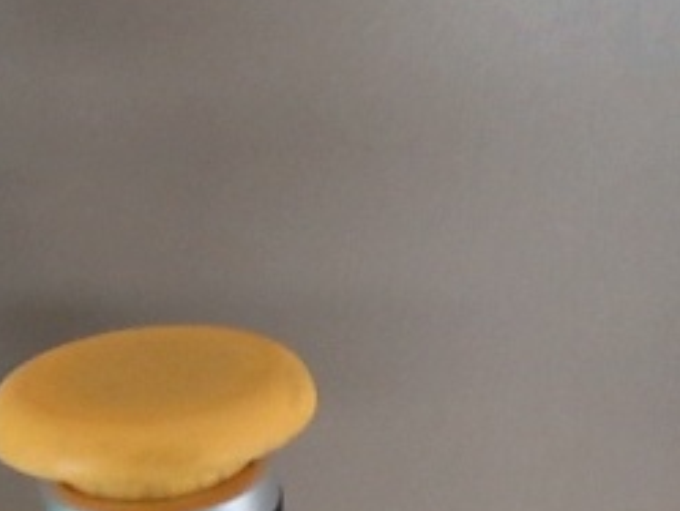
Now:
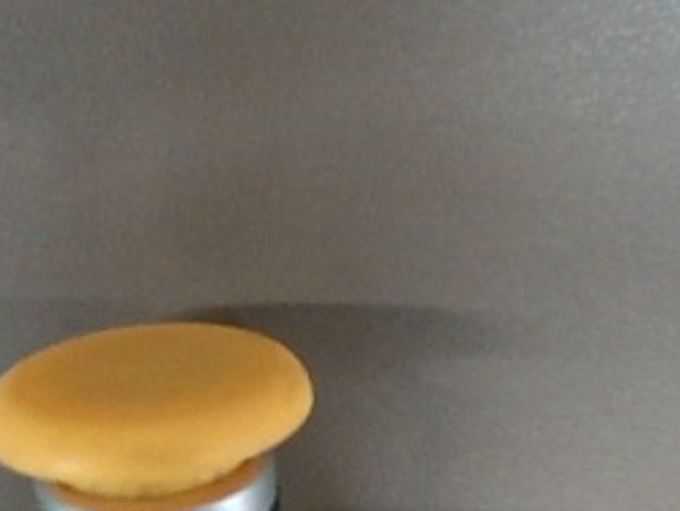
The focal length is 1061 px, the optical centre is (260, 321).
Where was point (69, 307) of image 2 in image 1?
[338, 182]
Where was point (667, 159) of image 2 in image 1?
[658, 97]
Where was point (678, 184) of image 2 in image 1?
[664, 109]
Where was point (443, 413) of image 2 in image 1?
[540, 238]
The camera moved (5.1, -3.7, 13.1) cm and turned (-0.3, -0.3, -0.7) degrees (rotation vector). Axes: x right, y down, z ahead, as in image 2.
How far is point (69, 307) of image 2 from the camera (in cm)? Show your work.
Same point in image 1: (338, 182)
Lens distortion: small
With the camera's turn undone = (338, 182) rotated by (0.3, 0.3, 0.7) degrees = (345, 177)
Parallax in x = 345 - 69 = 276 px
Pixels from centre = 345 - 260 = 85 px
Depth = (focal length * move right - pixels from centre * move ahead) / parallax = (1061 * 5.1 - 85 * 13.1) / 276 = (5411.1 - 1113.5) / 276 = 4297.6 / 276 = 15.6 cm
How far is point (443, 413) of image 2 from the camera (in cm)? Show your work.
Same point in image 1: (540, 238)
Lens distortion: small
With the camera's turn undone = (540, 238) rotated by (0.3, 0.3, 0.7) degrees = (547, 236)
Parallax in y = 236 - 413 = -177 px
Pixels from centre = 236 - 321 = -85 px
Depth = (focal length * move down - pixels from centre * move ahead) / parallax = (1061 * (-3.7) - (-85) * 13.1) / (-177) = (-3925.7 - (-1113.5)) / (-177) = -2812.2 / (-177) = 15.9 cm
